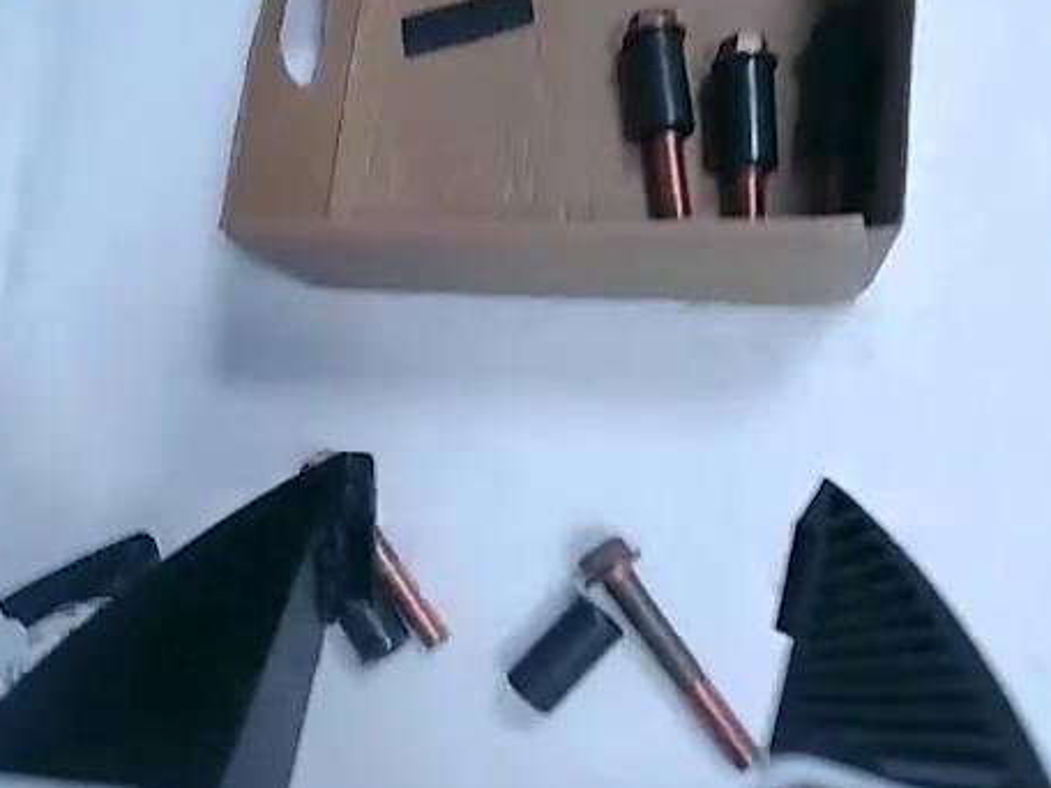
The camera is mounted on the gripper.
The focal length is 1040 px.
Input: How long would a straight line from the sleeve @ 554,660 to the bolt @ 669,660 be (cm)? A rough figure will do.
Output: 3 cm
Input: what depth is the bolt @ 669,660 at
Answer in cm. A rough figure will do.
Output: 30 cm
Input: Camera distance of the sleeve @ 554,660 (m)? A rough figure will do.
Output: 0.30 m
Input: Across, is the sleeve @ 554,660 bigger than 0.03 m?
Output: no
